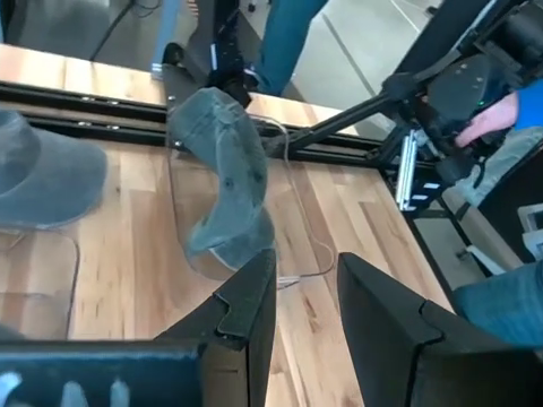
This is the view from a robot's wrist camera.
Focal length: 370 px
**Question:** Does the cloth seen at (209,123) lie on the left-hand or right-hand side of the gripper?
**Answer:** From what I can see, left.

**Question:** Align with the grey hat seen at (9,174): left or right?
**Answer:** Going by the photo, left.

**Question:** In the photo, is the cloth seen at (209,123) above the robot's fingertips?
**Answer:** Yes.

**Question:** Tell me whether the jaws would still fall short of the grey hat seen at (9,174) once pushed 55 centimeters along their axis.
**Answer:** No

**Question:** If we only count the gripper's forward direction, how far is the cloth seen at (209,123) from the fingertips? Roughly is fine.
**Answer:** Around 12 inches to go.

